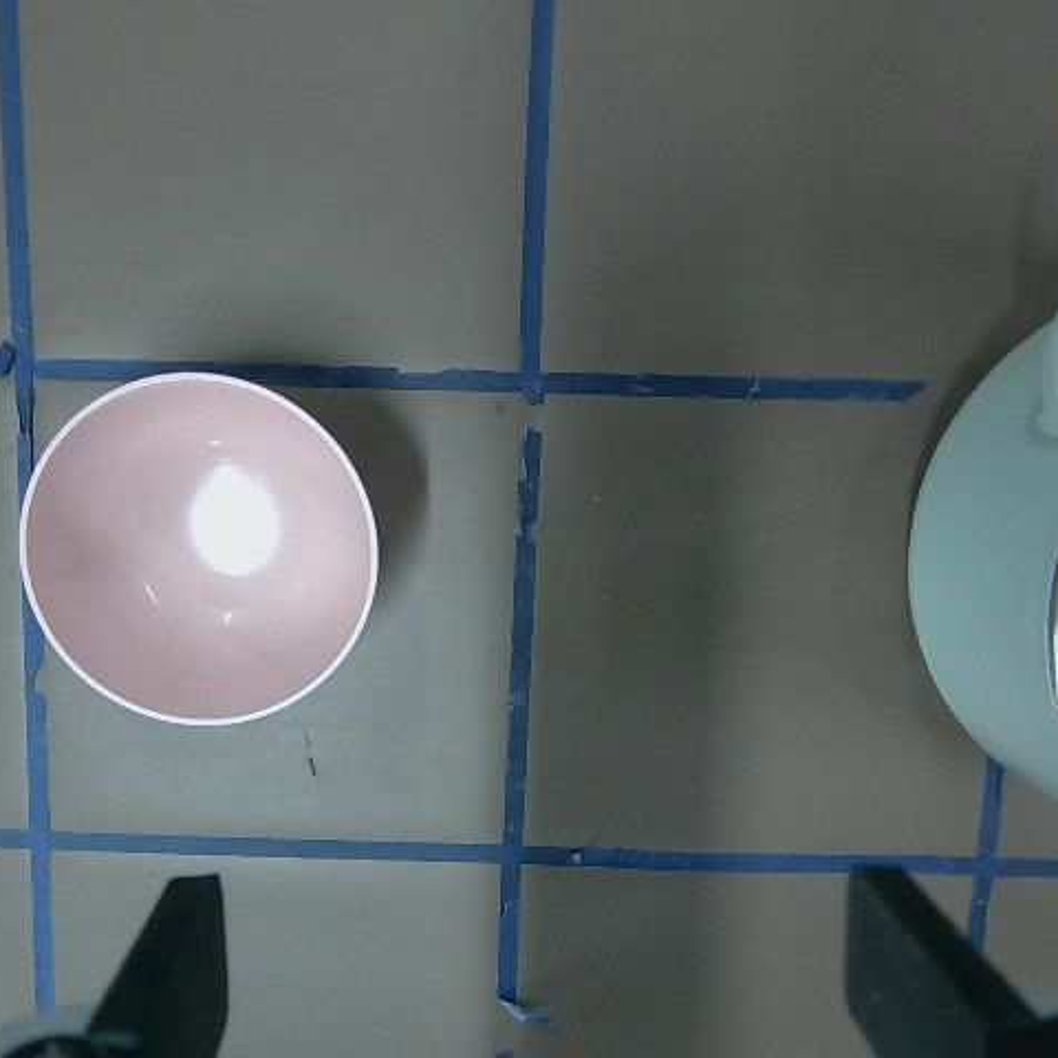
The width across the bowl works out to 14.9 cm.
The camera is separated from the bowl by 48.6 cm.
